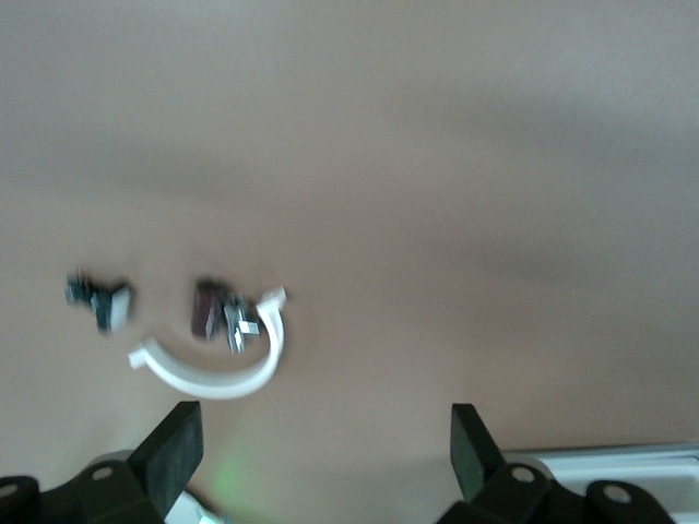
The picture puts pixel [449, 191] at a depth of 38 cm.
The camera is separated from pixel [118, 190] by 40 cm.
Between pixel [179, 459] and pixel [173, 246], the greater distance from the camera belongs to pixel [173, 246].
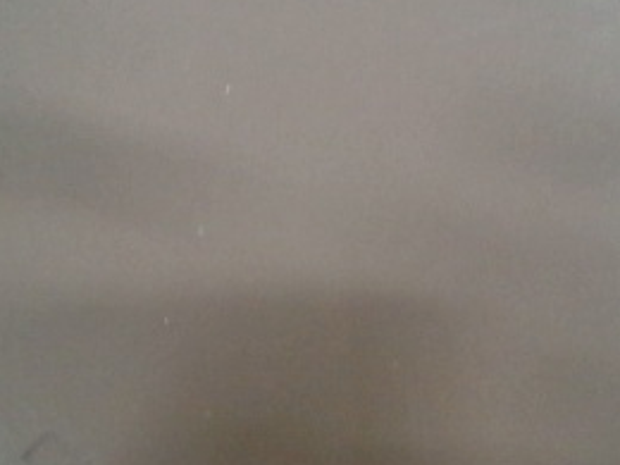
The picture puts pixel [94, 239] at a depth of 36 cm.
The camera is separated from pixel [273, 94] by 34 cm.
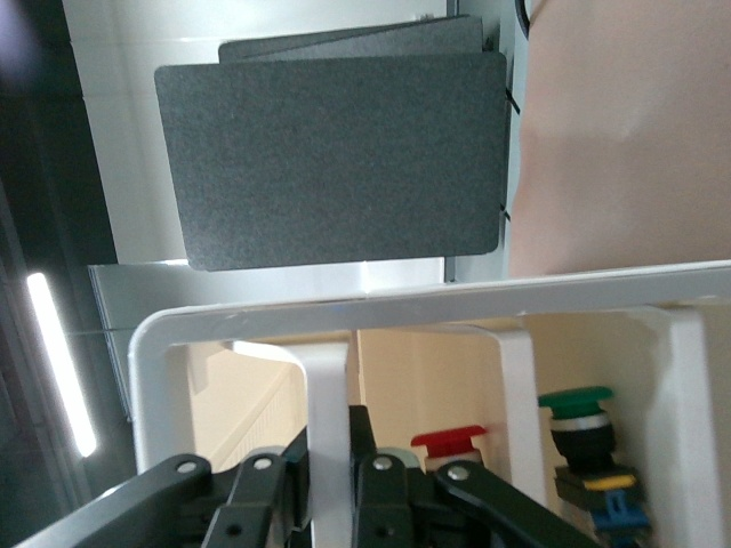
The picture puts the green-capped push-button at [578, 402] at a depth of 22 cm.
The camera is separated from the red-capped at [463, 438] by 22 cm.
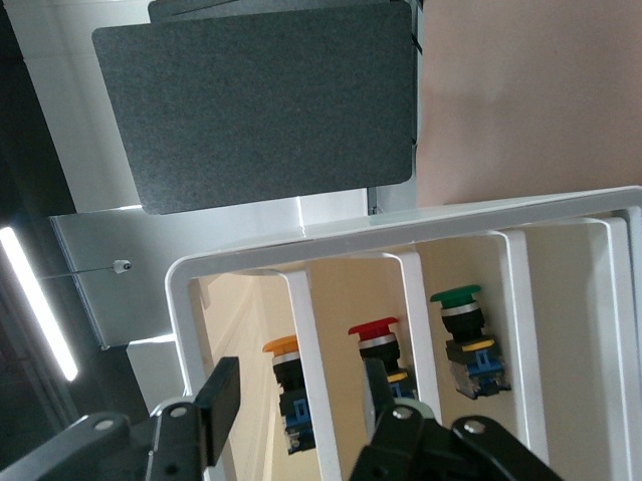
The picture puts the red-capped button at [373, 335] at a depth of 28 cm.
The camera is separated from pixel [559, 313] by 27 cm.
